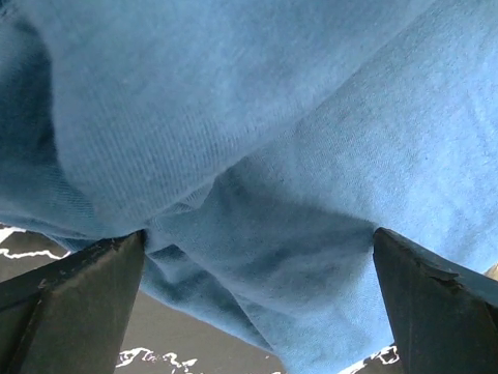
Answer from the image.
I want to know how far the cloth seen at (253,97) is from the camera. (in cm)
7.0 cm
